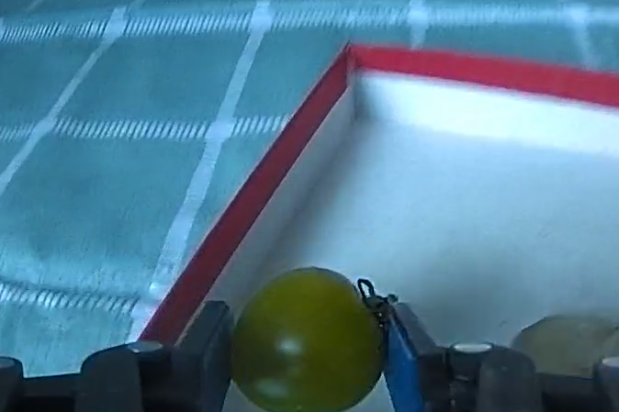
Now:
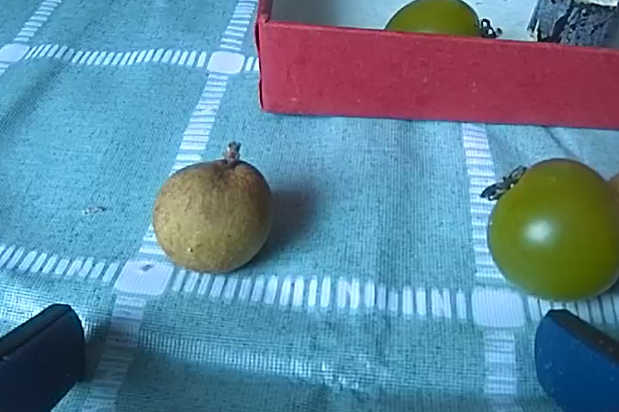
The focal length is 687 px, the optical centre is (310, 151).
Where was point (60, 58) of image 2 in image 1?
out of view
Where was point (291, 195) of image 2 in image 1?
out of view
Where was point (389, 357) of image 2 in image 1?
out of view
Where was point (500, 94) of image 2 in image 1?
out of view
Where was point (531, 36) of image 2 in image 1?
out of view
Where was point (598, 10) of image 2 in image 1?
out of view
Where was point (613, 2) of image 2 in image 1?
out of view
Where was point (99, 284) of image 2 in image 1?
out of view
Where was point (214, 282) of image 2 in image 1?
out of view
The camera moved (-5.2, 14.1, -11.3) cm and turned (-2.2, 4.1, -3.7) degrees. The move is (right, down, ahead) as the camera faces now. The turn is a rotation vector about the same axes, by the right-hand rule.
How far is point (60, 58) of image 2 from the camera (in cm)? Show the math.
Match in image 1: out of view, so can't triangulate
Depth ≈ 25.4 cm
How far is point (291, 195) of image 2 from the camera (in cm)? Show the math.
Match in image 1: out of view, so can't triangulate
Depth ≈ 19.6 cm
